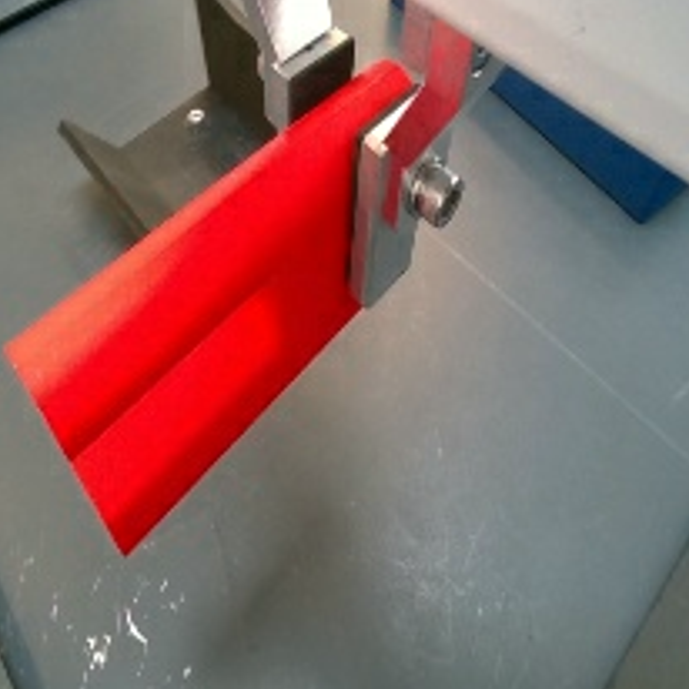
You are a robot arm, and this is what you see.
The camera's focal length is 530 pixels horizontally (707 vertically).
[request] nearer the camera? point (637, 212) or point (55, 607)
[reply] point (55, 607)
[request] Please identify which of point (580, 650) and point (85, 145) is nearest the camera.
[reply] point (580, 650)
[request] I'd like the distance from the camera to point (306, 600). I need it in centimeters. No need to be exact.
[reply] 21 centimetres
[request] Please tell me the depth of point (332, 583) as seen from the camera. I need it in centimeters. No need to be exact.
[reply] 21 centimetres
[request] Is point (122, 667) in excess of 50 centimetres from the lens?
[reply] no
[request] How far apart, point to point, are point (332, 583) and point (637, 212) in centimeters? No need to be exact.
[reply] 23 centimetres
